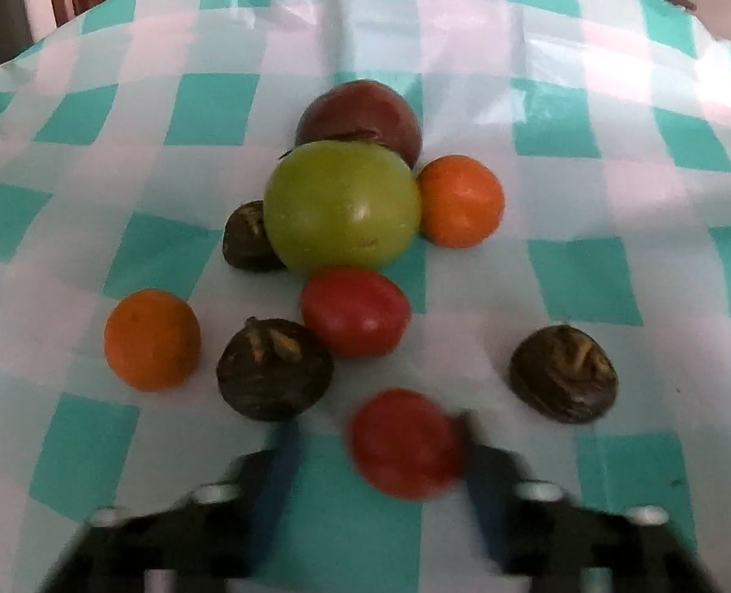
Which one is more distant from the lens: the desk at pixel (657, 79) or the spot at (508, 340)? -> the desk at pixel (657, 79)
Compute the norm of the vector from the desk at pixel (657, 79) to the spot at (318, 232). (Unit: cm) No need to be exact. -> I'd say 27 cm.
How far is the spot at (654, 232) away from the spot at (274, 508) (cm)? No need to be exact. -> About 22 cm apart.
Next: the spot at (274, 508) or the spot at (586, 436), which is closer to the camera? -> I'd say the spot at (274, 508).
